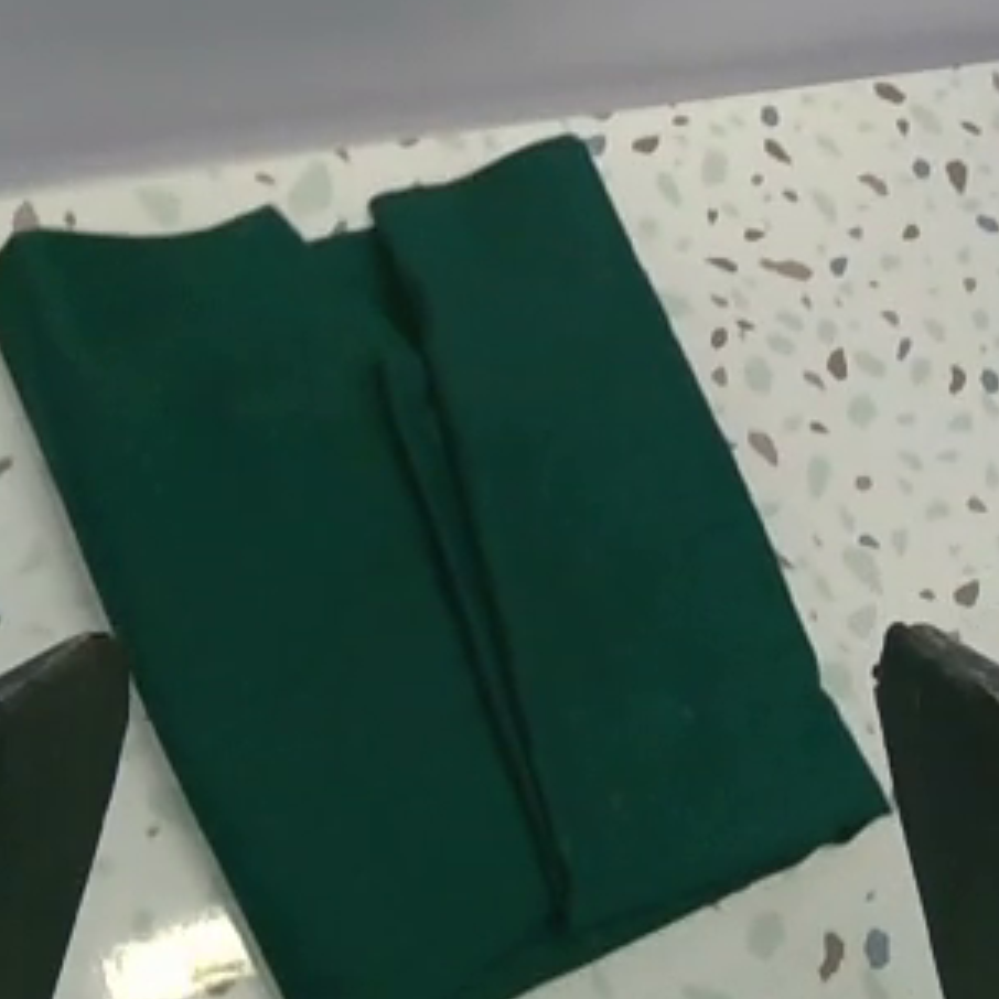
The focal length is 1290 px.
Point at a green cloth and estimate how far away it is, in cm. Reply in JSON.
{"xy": [431, 557], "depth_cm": 51.8}
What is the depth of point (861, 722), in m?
0.578
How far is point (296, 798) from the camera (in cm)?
47.2
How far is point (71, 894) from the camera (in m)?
0.131
